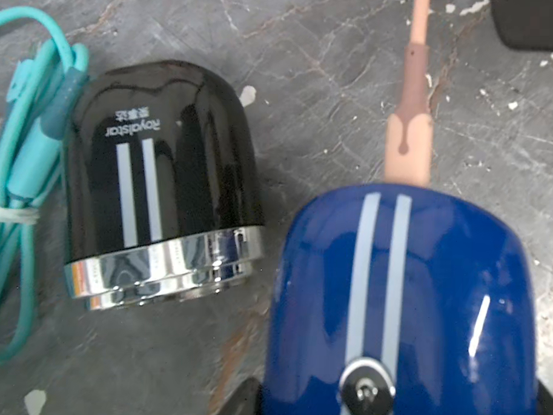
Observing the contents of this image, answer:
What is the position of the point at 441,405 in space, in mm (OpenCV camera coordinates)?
(27, 31, 66)

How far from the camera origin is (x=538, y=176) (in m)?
0.135

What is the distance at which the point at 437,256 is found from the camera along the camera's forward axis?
6.8cm

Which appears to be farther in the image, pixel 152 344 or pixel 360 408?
pixel 152 344

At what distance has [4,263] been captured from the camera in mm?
158

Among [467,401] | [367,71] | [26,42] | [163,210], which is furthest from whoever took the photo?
[26,42]

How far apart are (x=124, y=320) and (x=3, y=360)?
31 millimetres

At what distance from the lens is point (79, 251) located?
0.132 m

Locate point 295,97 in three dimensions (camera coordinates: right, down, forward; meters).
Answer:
(0.008, -0.040, 0.157)

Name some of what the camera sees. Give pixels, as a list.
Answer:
- pink plug (410, 146)

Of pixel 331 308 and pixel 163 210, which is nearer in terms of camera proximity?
pixel 331 308

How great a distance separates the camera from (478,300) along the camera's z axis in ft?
0.216

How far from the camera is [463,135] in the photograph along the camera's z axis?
0.466 feet

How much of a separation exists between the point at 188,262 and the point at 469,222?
0.081 metres

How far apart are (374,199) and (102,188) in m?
0.086

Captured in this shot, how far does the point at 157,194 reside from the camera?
12.9cm

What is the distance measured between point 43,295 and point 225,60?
98 millimetres

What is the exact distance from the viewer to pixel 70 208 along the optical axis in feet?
0.445
